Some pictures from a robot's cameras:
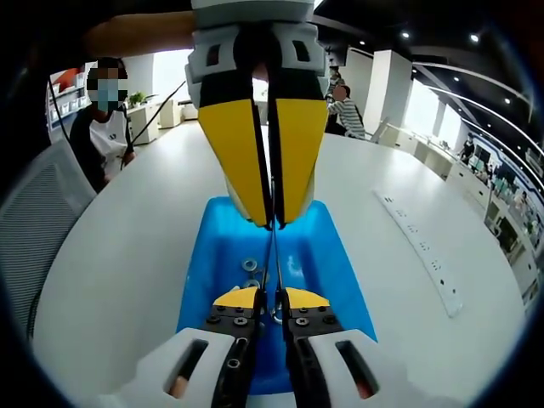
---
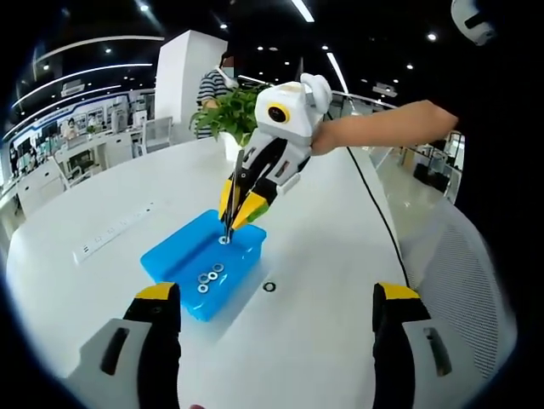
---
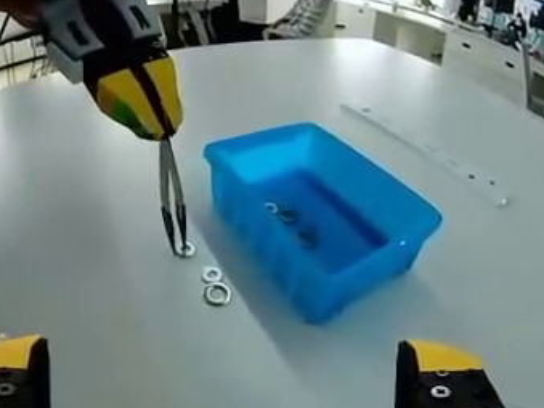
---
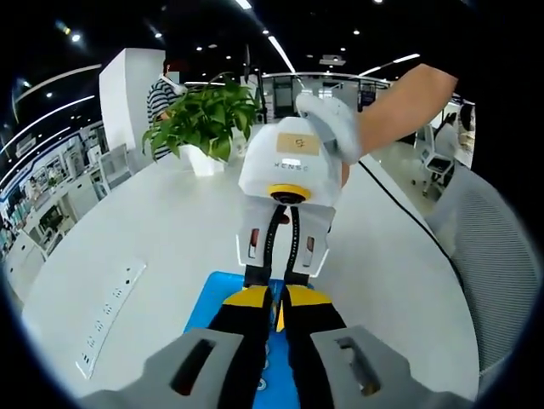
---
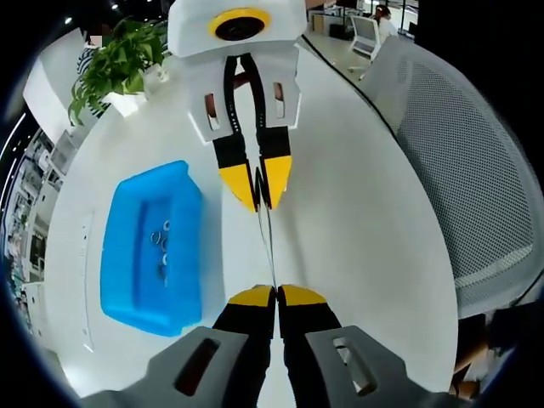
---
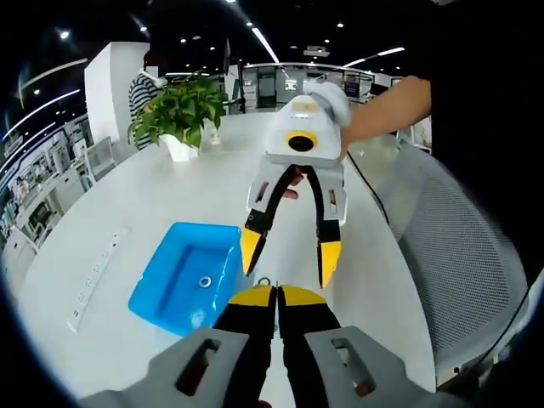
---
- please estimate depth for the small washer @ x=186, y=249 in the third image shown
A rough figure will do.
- 252 mm.
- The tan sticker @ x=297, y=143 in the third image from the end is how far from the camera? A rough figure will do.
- 99 mm.
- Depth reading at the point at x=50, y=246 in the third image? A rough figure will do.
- 234 mm.
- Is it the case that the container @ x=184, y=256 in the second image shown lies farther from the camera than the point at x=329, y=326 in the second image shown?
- Yes.
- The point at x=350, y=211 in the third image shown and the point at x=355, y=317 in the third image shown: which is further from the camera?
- The point at x=350, y=211 in the third image shown.
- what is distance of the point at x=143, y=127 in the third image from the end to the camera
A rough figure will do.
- 2111 mm.
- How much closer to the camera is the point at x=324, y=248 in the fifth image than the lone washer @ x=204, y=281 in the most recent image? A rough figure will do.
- 70 mm.
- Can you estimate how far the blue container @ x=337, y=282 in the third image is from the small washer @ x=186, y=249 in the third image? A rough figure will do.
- 126 mm.
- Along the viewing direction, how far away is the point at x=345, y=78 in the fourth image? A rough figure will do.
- 4483 mm.
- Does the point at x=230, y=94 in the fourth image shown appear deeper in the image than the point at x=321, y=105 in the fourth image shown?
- Yes.
